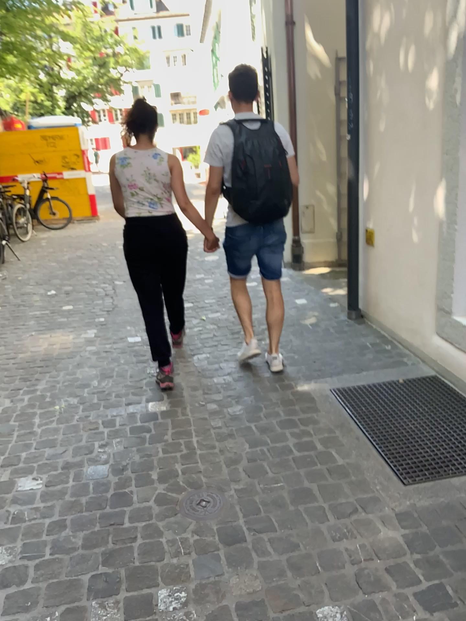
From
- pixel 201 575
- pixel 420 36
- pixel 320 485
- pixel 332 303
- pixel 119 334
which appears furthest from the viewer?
pixel 332 303

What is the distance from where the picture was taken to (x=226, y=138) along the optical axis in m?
2.86

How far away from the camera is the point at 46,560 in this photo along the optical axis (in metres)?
1.85

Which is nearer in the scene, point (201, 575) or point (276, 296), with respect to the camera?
point (201, 575)

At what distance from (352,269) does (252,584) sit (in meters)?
2.77

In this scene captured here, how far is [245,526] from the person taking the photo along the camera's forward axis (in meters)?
1.97

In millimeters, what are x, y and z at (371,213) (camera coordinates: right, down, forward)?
(987, -684, 3748)

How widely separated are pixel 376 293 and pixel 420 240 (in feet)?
2.70

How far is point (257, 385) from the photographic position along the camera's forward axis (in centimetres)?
315

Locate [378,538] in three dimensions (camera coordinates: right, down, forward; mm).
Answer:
(518, 824, 1869)

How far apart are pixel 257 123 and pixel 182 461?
1.79 meters

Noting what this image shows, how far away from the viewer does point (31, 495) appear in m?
2.21

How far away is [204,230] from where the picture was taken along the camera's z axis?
9.84ft

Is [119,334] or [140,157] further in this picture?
[119,334]

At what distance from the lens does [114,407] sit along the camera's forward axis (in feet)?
9.66

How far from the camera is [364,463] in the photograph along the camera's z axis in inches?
90.6

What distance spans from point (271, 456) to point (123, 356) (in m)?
1.63

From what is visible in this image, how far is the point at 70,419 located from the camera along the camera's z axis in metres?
2.82

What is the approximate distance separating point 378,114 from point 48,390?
2.76 metres

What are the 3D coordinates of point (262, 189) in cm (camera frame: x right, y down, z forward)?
(15, -63, 277)

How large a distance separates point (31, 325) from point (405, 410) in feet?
10.5

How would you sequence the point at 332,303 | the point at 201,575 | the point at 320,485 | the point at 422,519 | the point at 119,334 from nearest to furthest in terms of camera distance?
the point at 201,575 → the point at 422,519 → the point at 320,485 → the point at 119,334 → the point at 332,303

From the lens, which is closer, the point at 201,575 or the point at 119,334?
the point at 201,575
